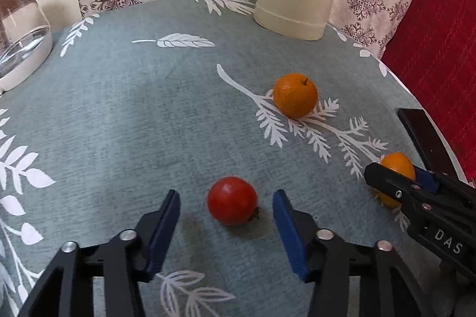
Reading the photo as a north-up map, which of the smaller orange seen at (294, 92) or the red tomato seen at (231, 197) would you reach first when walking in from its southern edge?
the red tomato
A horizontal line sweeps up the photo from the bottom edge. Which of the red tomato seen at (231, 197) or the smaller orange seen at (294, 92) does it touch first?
the red tomato
